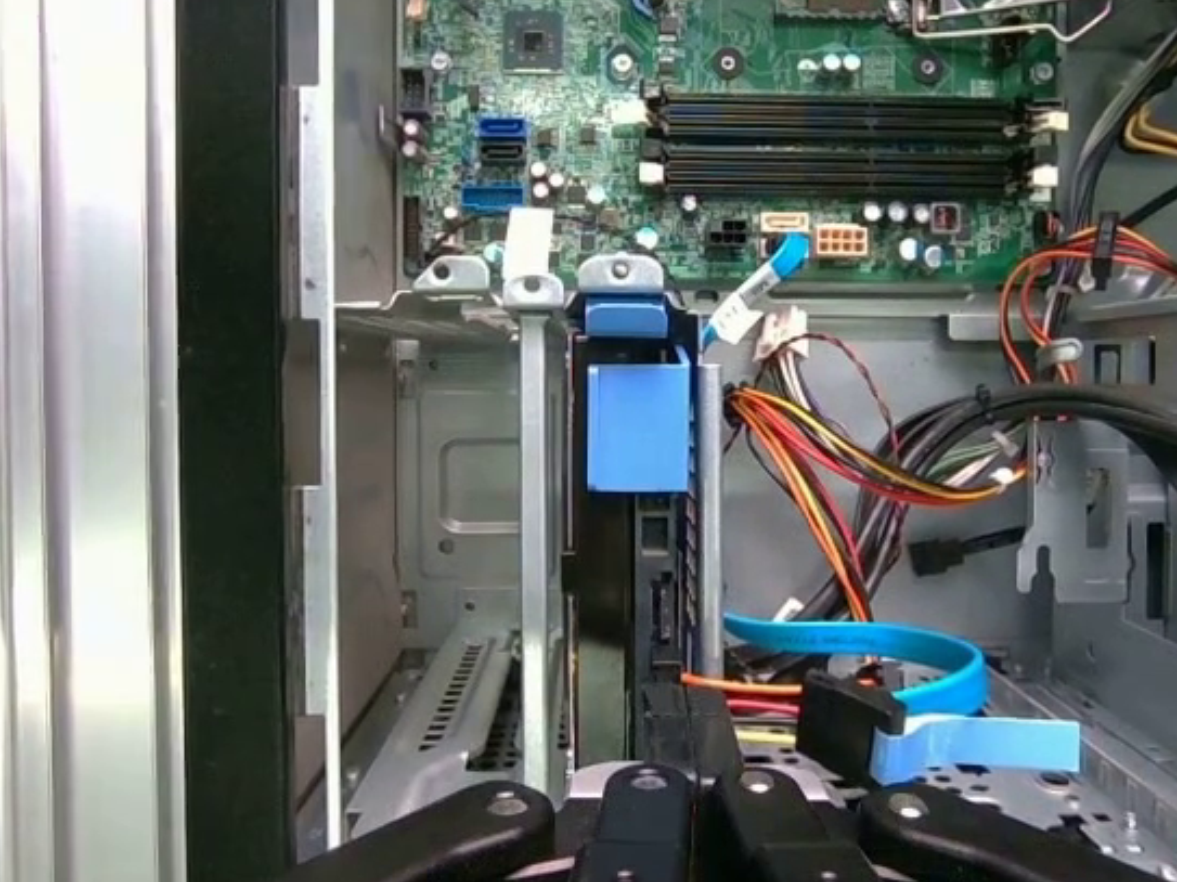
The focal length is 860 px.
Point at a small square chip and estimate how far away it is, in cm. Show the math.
Location: (532, 48)
Edges: (533, 11), (533, 72)
Apparent size = 72 - 11 = 61 px
True size: about 2.2 cm
Depth = focal length * true size / apparent size = 860 * 2.2 / 61 = 31.0 cm
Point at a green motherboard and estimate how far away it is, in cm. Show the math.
Location: (599, 9)
Edges: (402, 72), (1056, 72)
Apparent size = 1056 - 402 = 654 px
True size: about 24.3 cm
Depth = focal length * true size / apparent size = 860 * 24.3 / 654 = 32.0 cm
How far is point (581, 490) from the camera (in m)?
0.181
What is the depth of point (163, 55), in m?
0.325
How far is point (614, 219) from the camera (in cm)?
31.4
